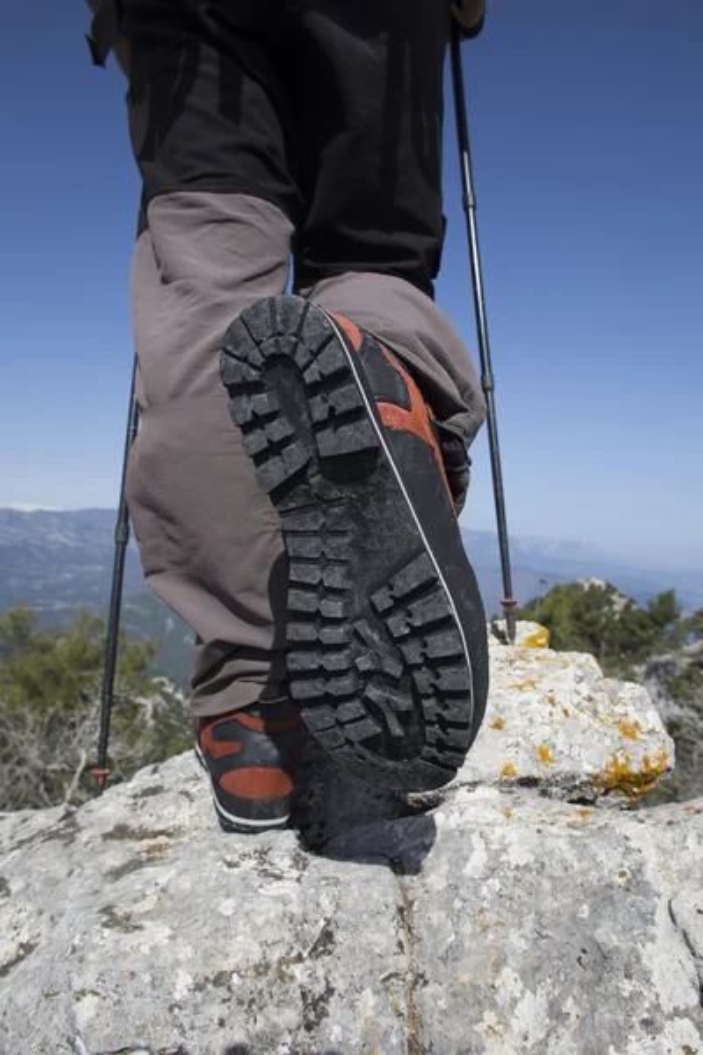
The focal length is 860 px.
**What's the range from the camera to the hiking boot at 362,544? (Unit: cm) Round it. Format: JSON**
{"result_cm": 55}

**Tell me how far into the scene the trekking pole at 482,341 sits, measured from the camera. (Unit: cm) Round it. Format: JSON**
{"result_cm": 107}

**How far is the spot at pixel 285,751 from where the picture was taken? (Unit: cm) Round it. Format: JSON**
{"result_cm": 65}

**The hiking boot at 362,544 to the trekking pole at 482,341, how far? (Unit: cm) Round it. Format: JSON**
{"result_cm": 60}

**If you measured straight from the spot at pixel 345,788 to the spot at pixel 456,614 with a ruler, what would you get? (Unit: cm) Round it. Format: JSON**
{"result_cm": 28}

**Which would the camera see as farther away: the spot at pixel 345,788 or the spot at pixel 285,391? Format: JSON**
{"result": "spot at pixel 345,788"}

